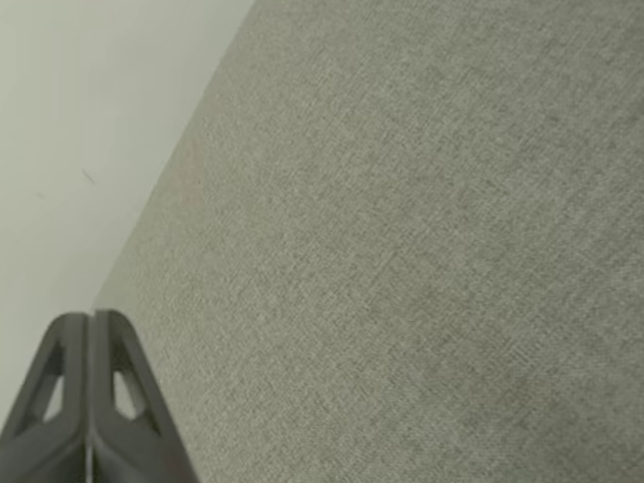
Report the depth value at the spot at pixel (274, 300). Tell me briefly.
The spot at pixel (274, 300) is at a depth of 11.1 in.
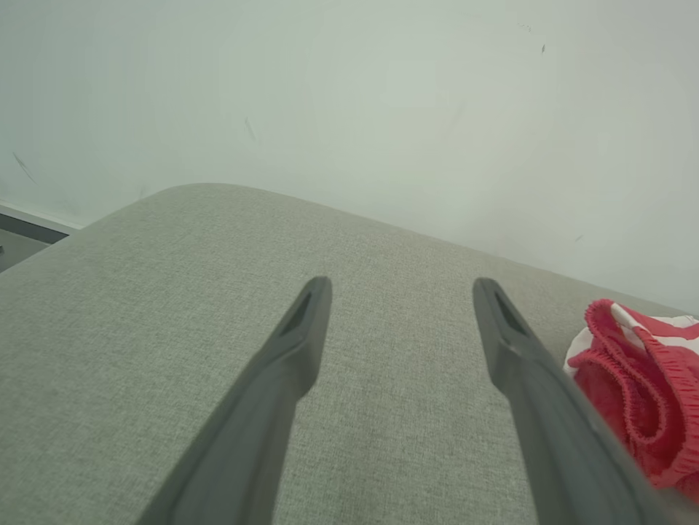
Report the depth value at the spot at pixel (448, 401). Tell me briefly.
The spot at pixel (448, 401) is at a depth of 8.4 in.
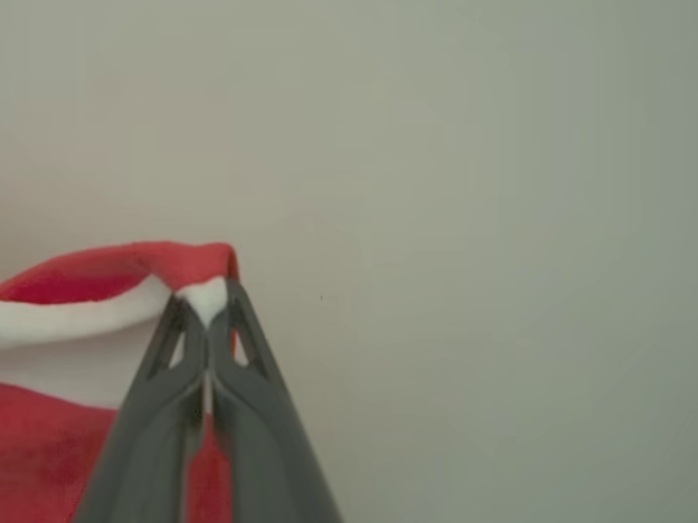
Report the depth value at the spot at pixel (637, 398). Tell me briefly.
The spot at pixel (637, 398) is at a depth of 11.6 in.
